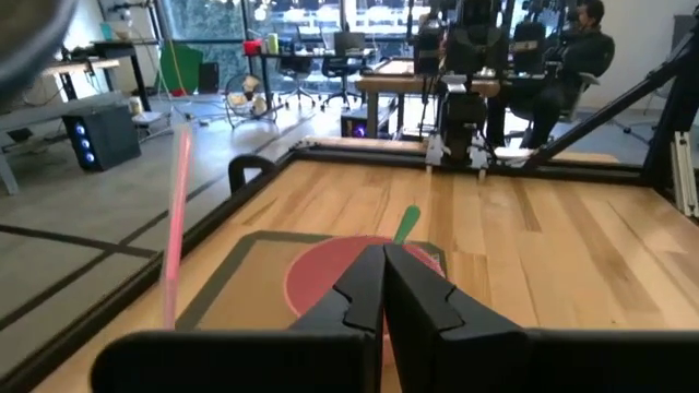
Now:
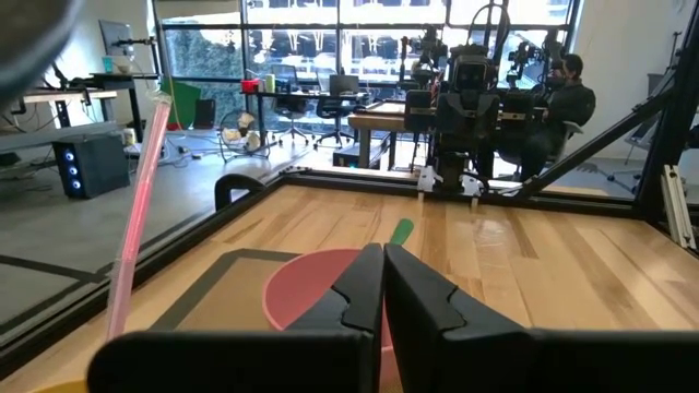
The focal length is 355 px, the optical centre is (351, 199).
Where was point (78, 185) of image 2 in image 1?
[91, 157]
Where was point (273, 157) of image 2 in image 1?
[280, 121]
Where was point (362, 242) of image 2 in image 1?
[372, 222]
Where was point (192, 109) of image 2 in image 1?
[196, 74]
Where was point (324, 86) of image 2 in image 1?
[329, 44]
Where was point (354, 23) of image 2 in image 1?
out of view
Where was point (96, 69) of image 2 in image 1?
[95, 36]
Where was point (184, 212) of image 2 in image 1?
[195, 180]
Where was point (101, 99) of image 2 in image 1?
[103, 69]
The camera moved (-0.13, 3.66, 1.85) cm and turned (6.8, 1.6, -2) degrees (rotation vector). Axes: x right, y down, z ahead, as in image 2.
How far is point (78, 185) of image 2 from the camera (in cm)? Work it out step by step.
In image 1: (91, 157)
Lens distortion: small
Corrected for the turn = (91, 157) rotated by (-6.8, -1.6, 2) degrees = (79, 190)
Parallax in y = 190 - 185 = 5 px, too small to triangulate
Estimated depth ≈ 305.2 cm
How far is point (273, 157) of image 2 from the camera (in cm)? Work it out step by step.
In image 1: (280, 121)
Lens distortion: small
Corrected for the turn = (280, 121) rotated by (-6.8, -1.6, 2) degrees = (273, 161)
Parallax in y = 161 - 157 = 4 px, too small to triangulate
Estimated depth ≈ 413.2 cm
